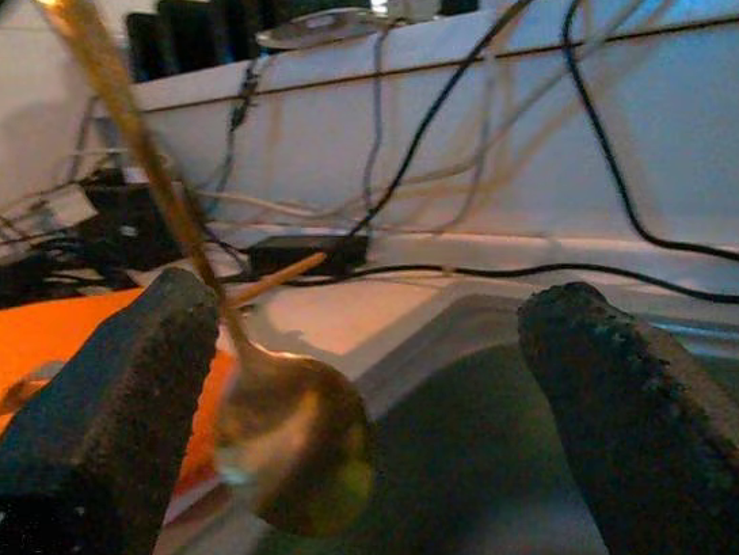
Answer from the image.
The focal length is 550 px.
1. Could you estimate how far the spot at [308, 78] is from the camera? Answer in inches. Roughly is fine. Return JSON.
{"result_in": 22}
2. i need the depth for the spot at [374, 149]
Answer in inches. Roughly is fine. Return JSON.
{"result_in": 21}
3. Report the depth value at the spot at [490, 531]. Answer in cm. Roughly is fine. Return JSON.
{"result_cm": 41}
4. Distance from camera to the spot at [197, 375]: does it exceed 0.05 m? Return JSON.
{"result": true}
